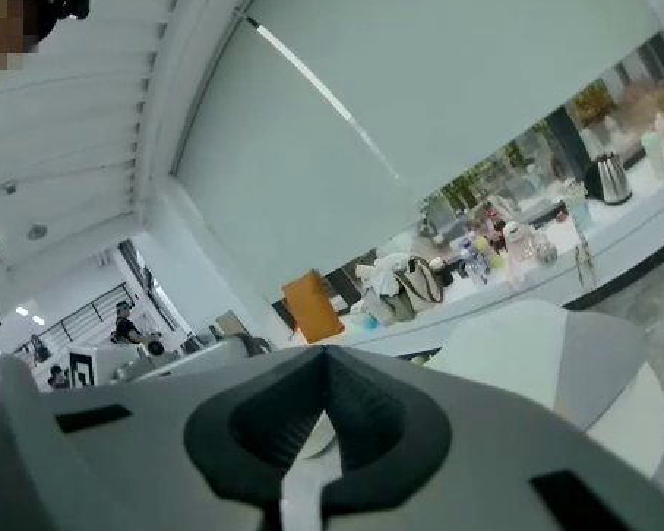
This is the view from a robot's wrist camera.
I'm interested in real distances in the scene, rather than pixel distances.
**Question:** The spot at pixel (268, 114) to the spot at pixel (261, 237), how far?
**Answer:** 0.981 metres

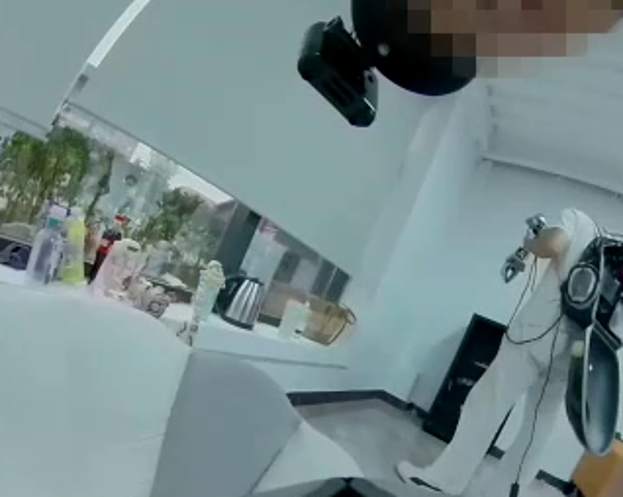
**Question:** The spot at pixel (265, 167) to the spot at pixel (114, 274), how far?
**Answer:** 1.022 metres

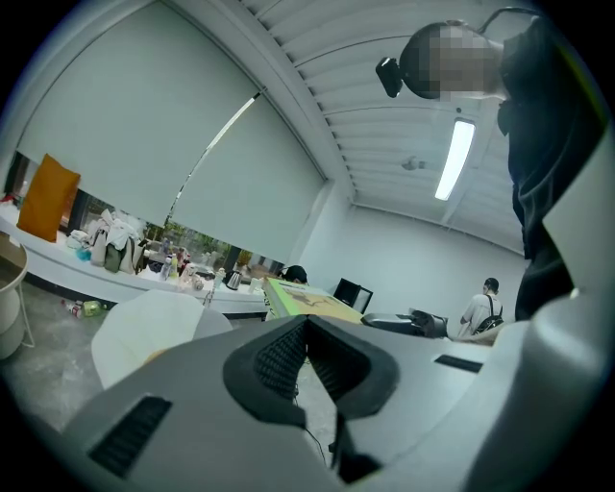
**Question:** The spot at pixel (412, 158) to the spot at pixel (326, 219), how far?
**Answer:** 1.650 metres

